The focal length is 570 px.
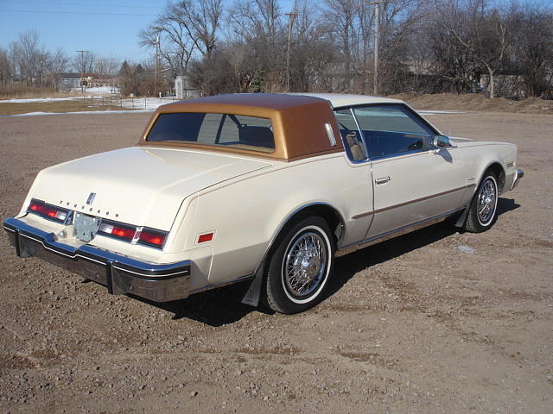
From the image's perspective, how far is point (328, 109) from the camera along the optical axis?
456 centimetres

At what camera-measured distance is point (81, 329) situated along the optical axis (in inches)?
154

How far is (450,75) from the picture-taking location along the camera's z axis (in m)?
44.4

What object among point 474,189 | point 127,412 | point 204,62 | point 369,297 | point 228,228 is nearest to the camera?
point 127,412

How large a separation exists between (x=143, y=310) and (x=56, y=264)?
2.39 ft

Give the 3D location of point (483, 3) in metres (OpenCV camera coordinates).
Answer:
(15.09, -14.83, 41.84)

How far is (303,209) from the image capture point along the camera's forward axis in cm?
406

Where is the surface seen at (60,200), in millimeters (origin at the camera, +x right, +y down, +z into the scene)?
(-1520, -46, 4031)

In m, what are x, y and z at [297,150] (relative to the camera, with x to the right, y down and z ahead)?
(0.15, -0.41, 4.17)

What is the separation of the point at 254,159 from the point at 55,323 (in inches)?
71.2

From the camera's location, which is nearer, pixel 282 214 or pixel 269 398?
pixel 269 398

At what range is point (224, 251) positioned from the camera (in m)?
3.54

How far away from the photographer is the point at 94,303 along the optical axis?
4.35m

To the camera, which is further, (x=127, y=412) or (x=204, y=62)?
(x=204, y=62)

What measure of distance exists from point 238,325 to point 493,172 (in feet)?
12.4

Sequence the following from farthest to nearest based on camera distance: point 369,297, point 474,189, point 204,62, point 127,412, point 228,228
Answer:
point 204,62 → point 474,189 → point 369,297 → point 228,228 → point 127,412

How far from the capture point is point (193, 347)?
12.1ft

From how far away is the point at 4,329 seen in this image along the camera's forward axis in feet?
12.7

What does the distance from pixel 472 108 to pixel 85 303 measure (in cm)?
3316

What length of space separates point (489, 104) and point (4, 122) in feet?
85.5

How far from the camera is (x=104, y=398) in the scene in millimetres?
3072

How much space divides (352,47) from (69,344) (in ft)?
174

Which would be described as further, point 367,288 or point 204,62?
point 204,62
